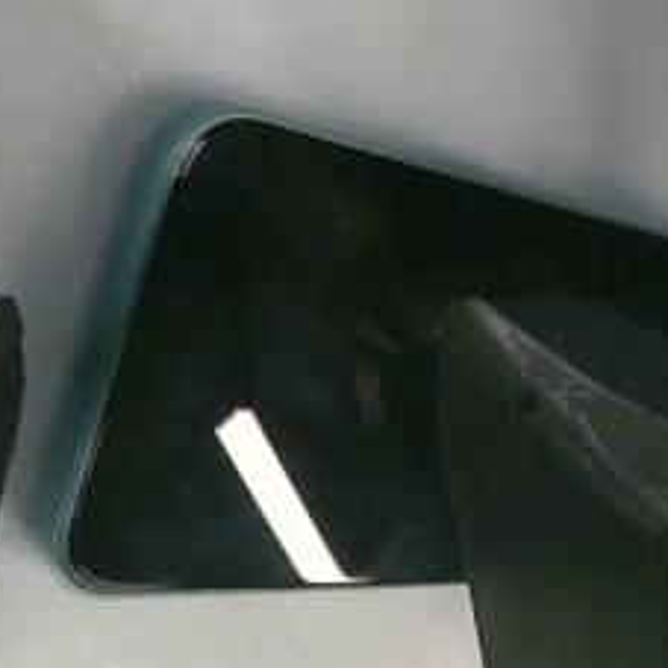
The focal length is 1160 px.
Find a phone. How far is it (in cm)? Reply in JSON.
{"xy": [251, 442], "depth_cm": 17.1}
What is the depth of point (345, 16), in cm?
16.8
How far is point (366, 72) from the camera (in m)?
0.173
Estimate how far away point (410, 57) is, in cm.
17.7
